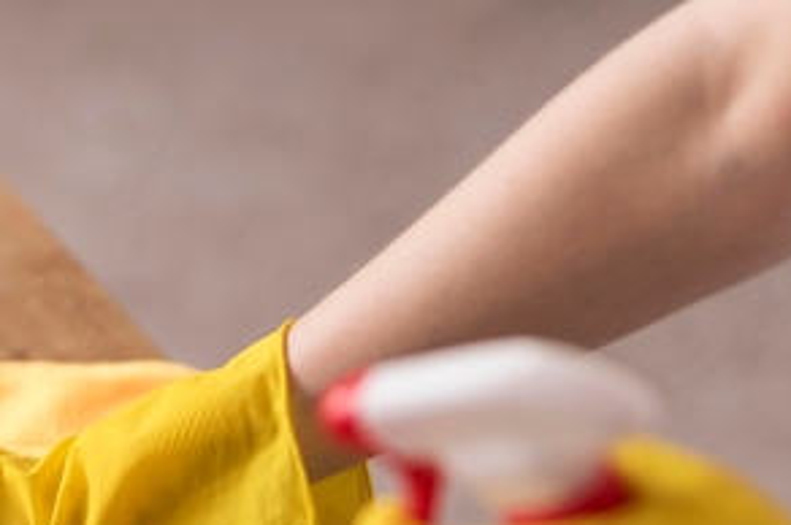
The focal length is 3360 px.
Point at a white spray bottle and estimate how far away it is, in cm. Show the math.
Location: (494, 426)
Edges: (321, 412), (643, 423)
Span in the image = √((643 - 321)² + (423 - 412)²) = 322 px
Physical span ≈ 8.2 cm
Depth = focal length × physical span / span in the image = 3360 × 8.2 / 322 = 85.6 cm
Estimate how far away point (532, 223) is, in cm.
115.5
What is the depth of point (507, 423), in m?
0.852
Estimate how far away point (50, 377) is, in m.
1.336
